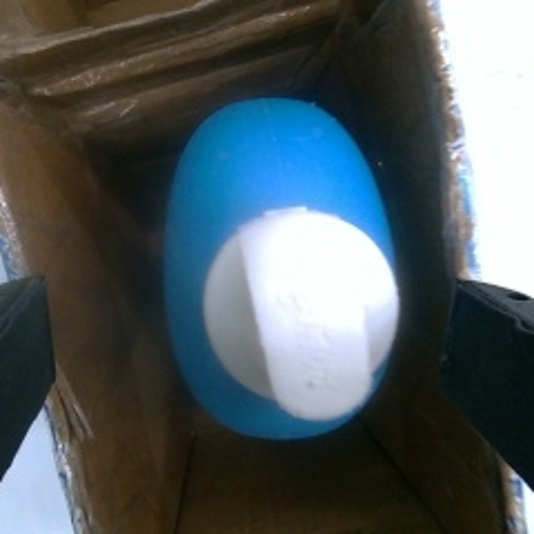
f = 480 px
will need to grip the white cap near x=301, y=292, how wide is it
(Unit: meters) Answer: 0.032m
